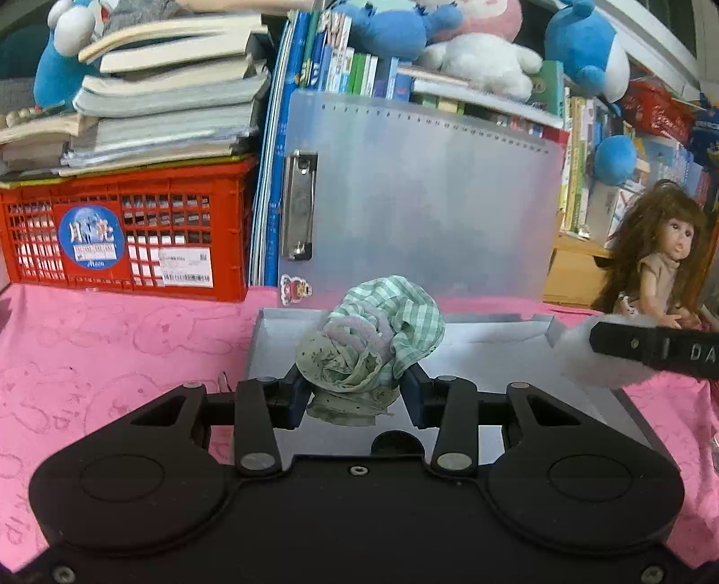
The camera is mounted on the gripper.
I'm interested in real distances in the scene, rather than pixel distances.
If I drew a straight line from point 383,206 to point 71,316, how long would it be?
Answer:
About 356 millimeters
If I drew a straight line from point 454,214 to point 426,408, how long would it be?
Answer:
About 284 millimeters
If I drew a straight line from point 264,174 to point 136,154, how long would it be?
Answer:
About 131 millimeters
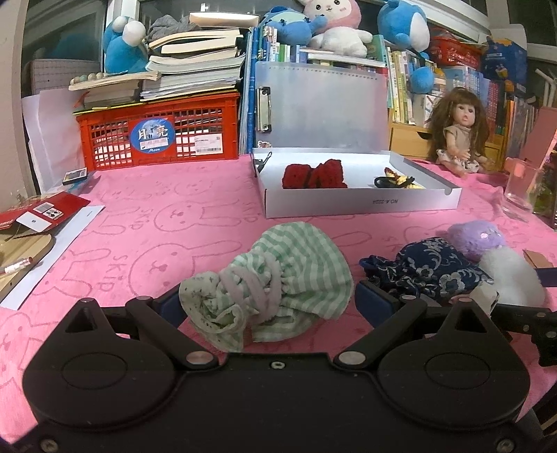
If I drew a straight line from point 236,198 to point 120,59, how long would it be?
Answer:
About 459 millimeters
If I drew a straight line from point 308,242 to point 378,22, how long would it be?
Answer:
About 780 millimeters
If I drew a straight line from point 233,123 to point 73,252, how long would it be?
Answer:
About 400 millimeters
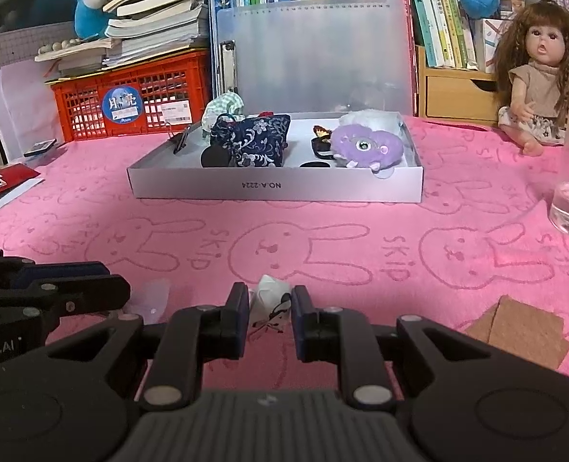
If I drew a straight line from point 493,27 to point 293,364, how long would it be?
Answer:
About 605 millimeters
If I drew a straight line from point 36,202 to point 42,116, how long would it be?
Answer:
About 371 millimeters
If I drew a straight line from point 300,70 to point 567,322, how long would it be?
Answer:
About 531 millimeters
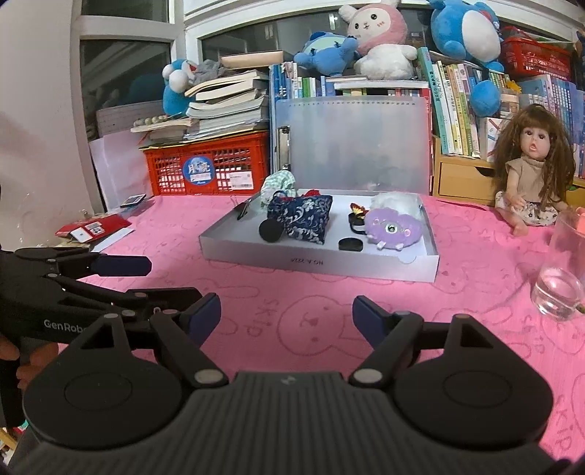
If I drew a straight line from point 312,431 to point 202,192, how long would it be?
Answer:
About 703 millimeters
If I drew a straight line from point 214,262 to point 304,406, how long would it be?
Answer:
About 329 millimeters
If I drew a straight line from point 244,142 to point 155,51, how long would it be?
Answer:
About 529 millimeters
